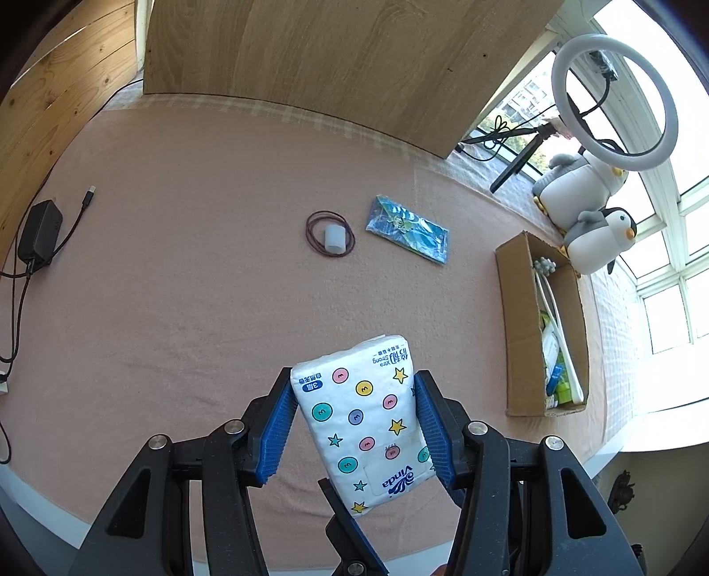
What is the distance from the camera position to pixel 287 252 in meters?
0.268

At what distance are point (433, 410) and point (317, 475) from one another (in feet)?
0.587

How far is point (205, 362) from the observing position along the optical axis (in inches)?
8.20

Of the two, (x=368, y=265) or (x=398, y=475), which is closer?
(x=398, y=475)

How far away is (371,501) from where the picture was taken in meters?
0.096

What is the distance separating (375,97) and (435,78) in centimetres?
9.9

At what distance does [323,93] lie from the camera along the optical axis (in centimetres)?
32.6

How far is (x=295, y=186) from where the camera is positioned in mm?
297

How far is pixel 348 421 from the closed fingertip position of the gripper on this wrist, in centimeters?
3.2

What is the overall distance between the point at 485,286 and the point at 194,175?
16.12 inches

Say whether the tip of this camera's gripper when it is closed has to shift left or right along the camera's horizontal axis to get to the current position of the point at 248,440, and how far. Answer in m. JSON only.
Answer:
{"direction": "left", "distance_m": 0.034}

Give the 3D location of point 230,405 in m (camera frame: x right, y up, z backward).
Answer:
(-0.107, -0.090, -0.205)

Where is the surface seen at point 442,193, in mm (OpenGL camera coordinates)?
(137, 168, -391)

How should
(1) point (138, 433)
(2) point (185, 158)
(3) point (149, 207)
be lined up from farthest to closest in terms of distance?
(2) point (185, 158) → (3) point (149, 207) → (1) point (138, 433)

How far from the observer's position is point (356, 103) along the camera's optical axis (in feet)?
1.125

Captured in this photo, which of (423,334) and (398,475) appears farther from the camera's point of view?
(423,334)

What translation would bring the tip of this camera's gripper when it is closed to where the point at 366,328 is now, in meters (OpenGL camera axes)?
(0.011, 0.007, -0.143)

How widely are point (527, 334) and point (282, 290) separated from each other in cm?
30.4

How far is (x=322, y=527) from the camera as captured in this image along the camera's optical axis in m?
0.191

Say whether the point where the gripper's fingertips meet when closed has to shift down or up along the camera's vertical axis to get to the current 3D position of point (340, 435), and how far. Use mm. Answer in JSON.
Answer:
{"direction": "down", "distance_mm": 19}

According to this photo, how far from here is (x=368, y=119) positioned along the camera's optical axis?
0.369 metres

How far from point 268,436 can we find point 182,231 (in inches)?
9.60

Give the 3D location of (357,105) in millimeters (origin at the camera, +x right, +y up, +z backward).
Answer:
(3, 304, -347)

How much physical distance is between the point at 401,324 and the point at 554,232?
534 millimetres

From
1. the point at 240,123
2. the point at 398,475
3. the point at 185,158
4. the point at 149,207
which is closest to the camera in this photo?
the point at 398,475

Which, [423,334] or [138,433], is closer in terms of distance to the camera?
[138,433]

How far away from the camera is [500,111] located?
15.83 inches
